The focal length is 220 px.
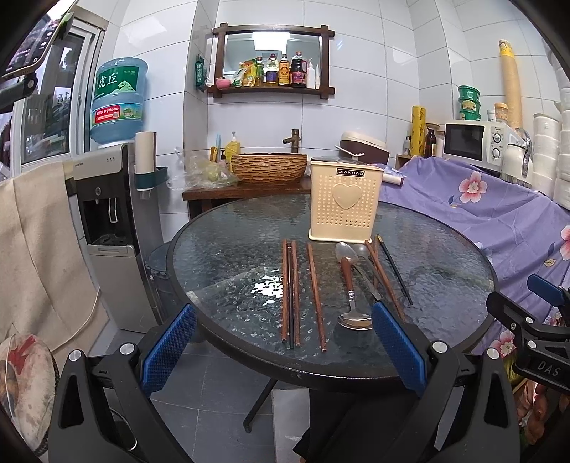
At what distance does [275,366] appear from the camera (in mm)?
181

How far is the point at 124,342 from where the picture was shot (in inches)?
33.83

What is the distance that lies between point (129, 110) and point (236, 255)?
81.9 centimetres

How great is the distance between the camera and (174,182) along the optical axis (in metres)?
0.893

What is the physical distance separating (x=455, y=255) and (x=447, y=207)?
50.8 centimetres

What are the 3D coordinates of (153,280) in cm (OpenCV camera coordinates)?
(-56.6, 17.5, 81.0)

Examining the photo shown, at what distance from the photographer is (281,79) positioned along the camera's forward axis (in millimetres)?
1033

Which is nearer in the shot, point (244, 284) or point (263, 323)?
point (263, 323)

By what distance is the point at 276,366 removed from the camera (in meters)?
0.180

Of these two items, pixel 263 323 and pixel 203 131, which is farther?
pixel 203 131

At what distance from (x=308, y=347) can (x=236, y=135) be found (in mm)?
1317

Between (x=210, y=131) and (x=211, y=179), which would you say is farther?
(x=210, y=131)

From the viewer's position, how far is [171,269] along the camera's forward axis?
1.093ft

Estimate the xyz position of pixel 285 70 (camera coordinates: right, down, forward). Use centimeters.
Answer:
(0.8, -99.7, 100.5)

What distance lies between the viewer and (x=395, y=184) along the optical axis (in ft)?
2.931

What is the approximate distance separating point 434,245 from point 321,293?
0.346 m

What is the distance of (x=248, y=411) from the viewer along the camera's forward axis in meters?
0.648

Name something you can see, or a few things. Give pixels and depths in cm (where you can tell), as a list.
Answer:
- round glass table (231, 249)
- wooden-handled metal spoon (347, 281): 30.2 cm
- woven basin (268, 167): 92.1 cm
- cream perforated utensil holder (345, 203): 40.5 cm
- water dispenser (107, 220)
